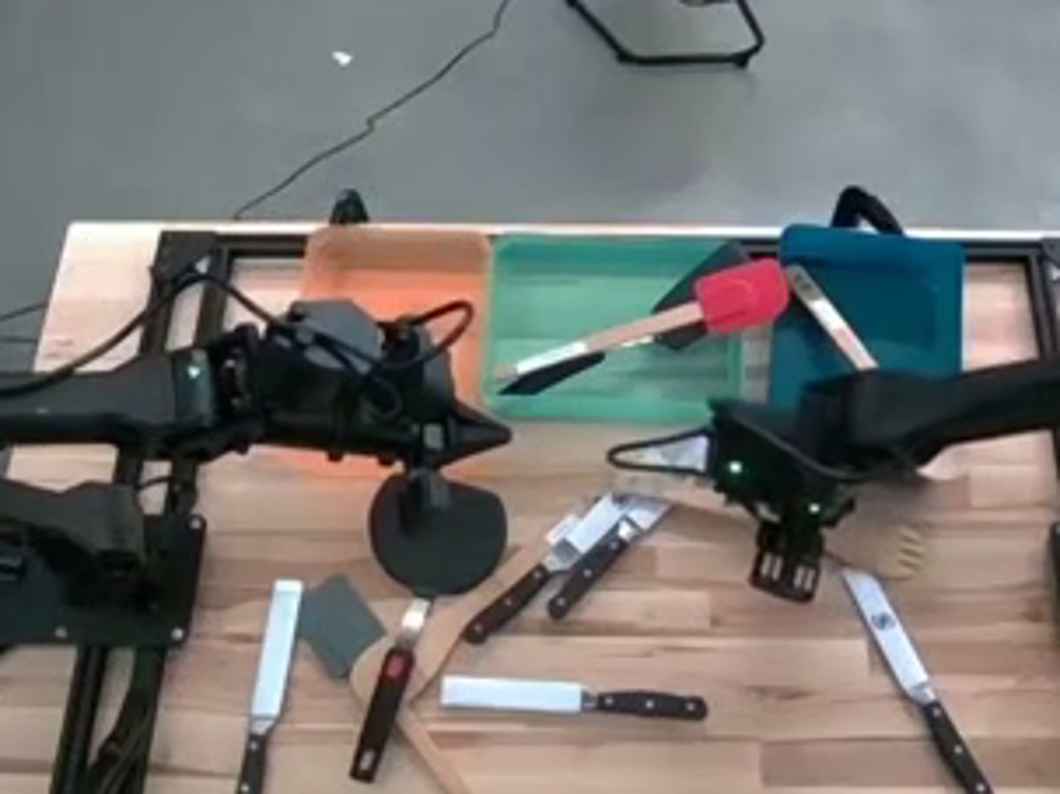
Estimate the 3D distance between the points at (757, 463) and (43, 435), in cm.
50.3
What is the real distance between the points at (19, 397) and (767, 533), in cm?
59.1
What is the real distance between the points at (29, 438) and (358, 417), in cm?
21.6
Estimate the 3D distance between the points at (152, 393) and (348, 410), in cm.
13.5
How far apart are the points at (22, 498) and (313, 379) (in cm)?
28.7
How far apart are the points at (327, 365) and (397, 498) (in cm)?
14.1
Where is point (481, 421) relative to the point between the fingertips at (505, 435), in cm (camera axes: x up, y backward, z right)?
1.1, 2.0, -1.8
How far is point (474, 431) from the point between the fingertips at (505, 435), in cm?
3.8
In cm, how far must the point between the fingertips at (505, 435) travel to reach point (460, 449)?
4.2
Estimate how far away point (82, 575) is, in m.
0.91
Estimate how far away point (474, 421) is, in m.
0.90
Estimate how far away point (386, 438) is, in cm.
83.9
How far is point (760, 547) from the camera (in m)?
0.94
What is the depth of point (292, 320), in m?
0.74
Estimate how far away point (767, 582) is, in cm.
92.9
